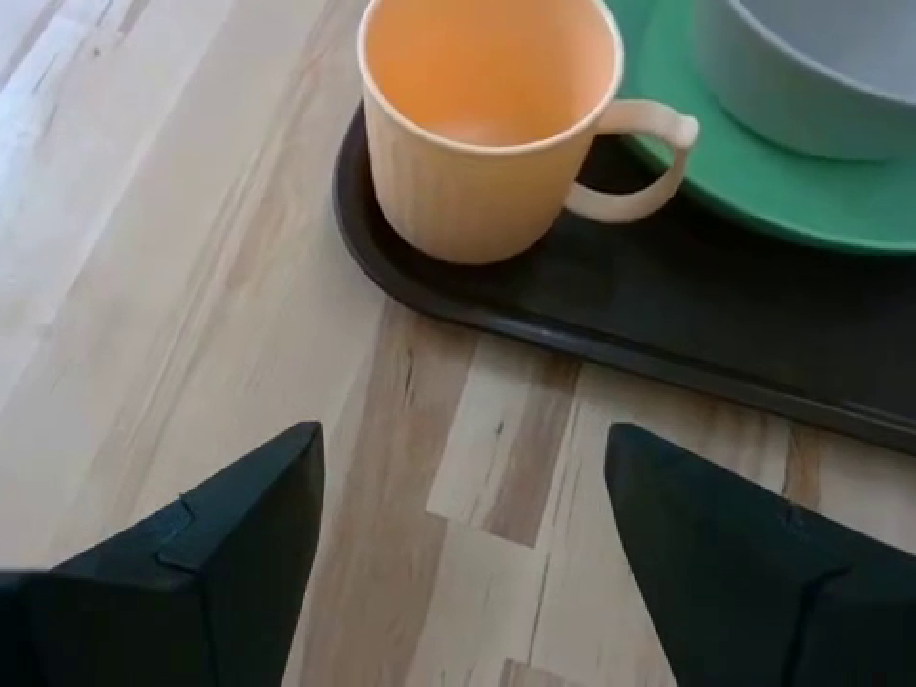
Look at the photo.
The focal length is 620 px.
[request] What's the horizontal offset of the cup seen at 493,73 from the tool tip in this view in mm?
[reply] Right: 19mm
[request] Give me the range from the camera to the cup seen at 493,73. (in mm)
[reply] 250mm
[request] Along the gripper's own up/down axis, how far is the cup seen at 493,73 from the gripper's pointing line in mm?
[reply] Up: 75mm
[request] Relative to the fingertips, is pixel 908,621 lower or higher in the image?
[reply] Lower
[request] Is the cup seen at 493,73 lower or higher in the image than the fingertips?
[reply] Higher
